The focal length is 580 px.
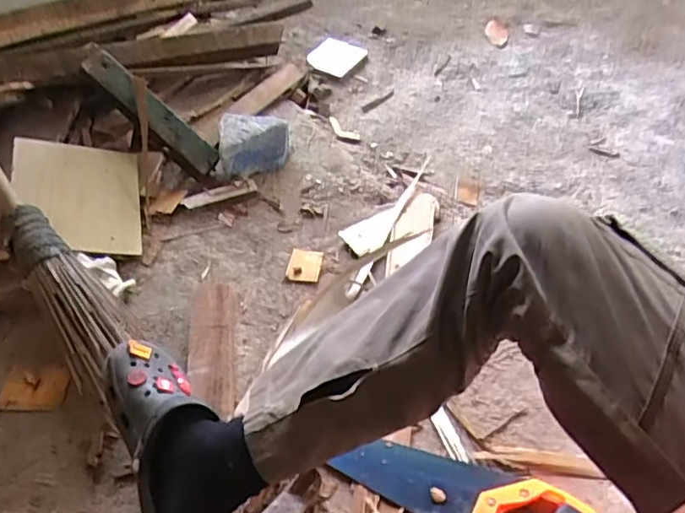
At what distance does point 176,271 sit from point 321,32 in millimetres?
874

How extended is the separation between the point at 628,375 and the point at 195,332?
0.57 m

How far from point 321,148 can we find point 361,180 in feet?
0.42

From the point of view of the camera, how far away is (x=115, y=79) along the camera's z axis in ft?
3.42

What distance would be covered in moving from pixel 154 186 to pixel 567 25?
123.4 cm

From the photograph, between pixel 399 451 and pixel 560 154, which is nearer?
pixel 399 451

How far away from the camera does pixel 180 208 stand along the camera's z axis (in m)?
1.04

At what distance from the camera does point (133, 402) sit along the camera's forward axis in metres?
0.67

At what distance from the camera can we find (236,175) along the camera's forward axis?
3.521 feet

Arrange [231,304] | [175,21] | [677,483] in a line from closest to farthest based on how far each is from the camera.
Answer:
[677,483] < [231,304] < [175,21]

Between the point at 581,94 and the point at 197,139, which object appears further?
the point at 581,94

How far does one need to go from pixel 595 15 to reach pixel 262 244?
1.26 m

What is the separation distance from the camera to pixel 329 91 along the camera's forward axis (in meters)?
1.34

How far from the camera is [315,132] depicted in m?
1.21

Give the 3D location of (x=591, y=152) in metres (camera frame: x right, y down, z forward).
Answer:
(0.524, -0.220, 1.235)

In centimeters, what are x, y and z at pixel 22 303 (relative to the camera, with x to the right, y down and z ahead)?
(-50.3, 7.4, 90.1)

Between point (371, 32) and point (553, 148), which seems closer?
point (553, 148)

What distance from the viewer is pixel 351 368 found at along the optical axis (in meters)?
0.56

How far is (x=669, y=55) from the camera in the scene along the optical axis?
4.909ft

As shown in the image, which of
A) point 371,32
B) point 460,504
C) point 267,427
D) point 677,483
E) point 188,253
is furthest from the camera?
point 371,32

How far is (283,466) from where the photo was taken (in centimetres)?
57.5

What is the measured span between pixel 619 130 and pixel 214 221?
0.90 meters

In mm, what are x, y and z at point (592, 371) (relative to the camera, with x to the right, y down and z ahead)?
(202, 93, 475)
